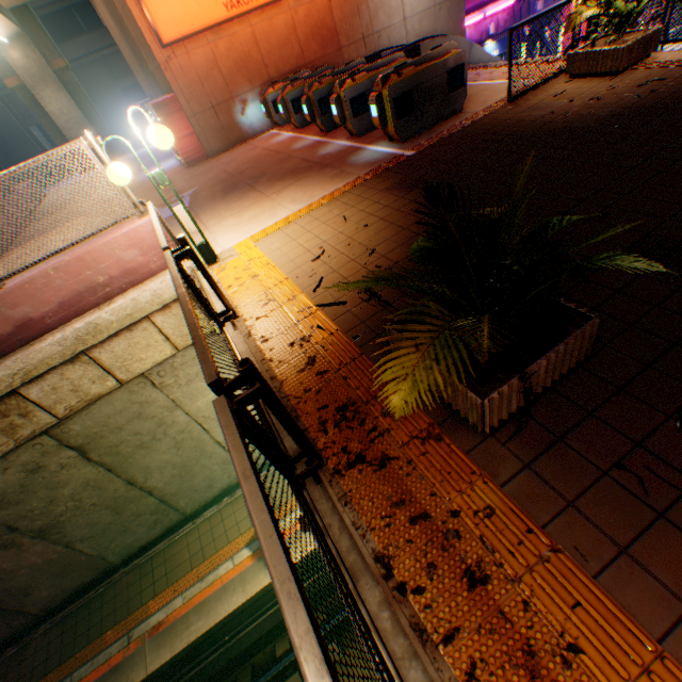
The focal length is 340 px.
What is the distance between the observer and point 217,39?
35.8ft

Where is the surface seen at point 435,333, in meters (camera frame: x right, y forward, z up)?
(0.55, 1.99, 0.05)

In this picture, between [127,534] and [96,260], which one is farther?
[127,534]

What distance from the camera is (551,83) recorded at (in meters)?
7.11

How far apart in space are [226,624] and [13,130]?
121 feet

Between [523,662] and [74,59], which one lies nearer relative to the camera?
[523,662]

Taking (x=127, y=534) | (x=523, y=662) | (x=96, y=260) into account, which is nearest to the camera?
(x=523, y=662)

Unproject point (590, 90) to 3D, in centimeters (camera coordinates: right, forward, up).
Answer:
(457, 623, 459)

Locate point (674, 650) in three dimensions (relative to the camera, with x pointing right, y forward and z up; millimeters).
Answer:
(1467, 1502, -1363)

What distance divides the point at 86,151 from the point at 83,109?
21641mm

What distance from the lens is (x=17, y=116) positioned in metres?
26.2

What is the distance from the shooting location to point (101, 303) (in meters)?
5.90

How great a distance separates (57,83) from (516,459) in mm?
27681

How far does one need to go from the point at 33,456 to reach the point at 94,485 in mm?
1427

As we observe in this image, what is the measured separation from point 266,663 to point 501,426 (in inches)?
362

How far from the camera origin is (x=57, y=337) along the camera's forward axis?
555 cm

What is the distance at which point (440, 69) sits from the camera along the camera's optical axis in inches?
269

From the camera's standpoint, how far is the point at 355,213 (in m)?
5.57

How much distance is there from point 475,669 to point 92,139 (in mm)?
7055

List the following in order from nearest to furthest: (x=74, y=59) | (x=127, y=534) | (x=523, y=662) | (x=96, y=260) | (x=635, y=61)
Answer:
(x=523, y=662)
(x=96, y=260)
(x=635, y=61)
(x=127, y=534)
(x=74, y=59)

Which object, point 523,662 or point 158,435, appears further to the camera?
point 158,435

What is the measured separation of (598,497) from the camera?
1.97m

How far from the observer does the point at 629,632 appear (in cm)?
157
